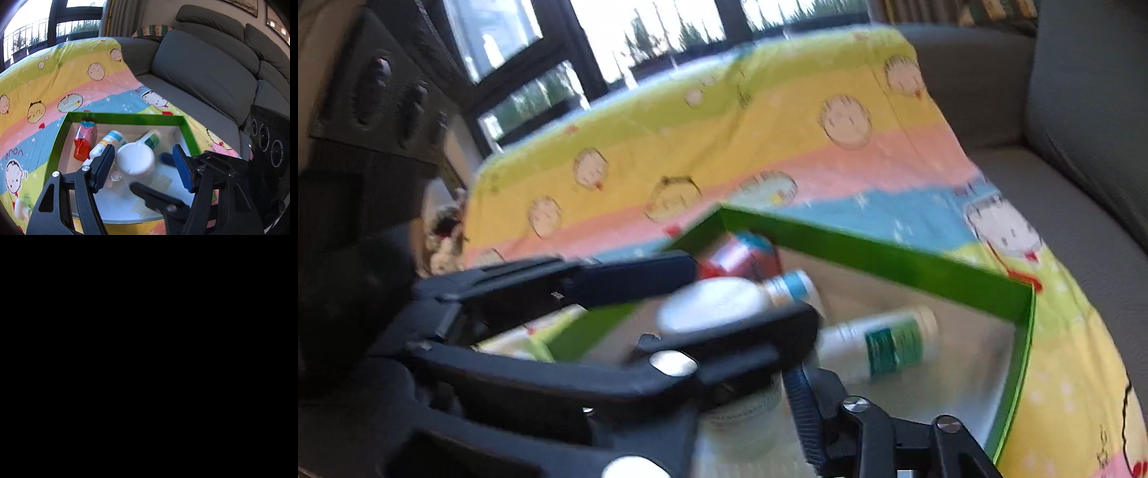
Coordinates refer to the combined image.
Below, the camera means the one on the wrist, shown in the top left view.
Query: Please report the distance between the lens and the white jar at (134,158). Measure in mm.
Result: 108
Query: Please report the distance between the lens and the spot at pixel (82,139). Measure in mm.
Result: 188
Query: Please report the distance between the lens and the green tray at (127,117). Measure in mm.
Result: 235
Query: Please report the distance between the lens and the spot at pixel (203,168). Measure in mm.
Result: 72
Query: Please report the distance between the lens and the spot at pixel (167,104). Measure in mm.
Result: 426
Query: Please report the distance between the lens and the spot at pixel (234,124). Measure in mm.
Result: 467
